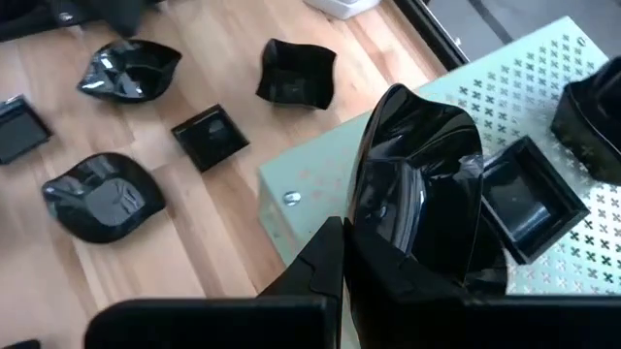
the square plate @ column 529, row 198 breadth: 6cm
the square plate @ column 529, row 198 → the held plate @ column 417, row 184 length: 14cm
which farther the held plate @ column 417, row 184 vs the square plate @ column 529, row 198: the square plate
